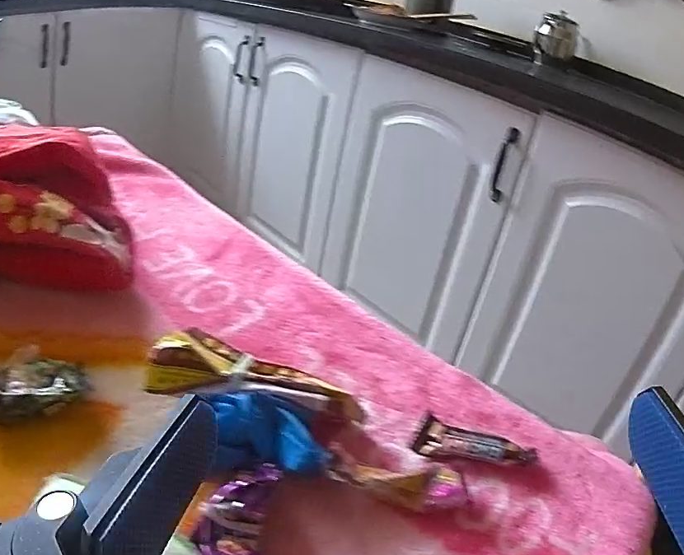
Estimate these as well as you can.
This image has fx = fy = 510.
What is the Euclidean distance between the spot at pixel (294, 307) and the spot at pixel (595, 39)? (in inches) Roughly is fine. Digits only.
46
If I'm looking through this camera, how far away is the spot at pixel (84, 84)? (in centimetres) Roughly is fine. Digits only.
134
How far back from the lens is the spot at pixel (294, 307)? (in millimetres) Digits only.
416
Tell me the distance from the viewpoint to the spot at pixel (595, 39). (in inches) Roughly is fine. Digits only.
43
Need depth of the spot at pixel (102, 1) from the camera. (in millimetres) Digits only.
1240
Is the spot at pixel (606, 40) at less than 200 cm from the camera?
Yes
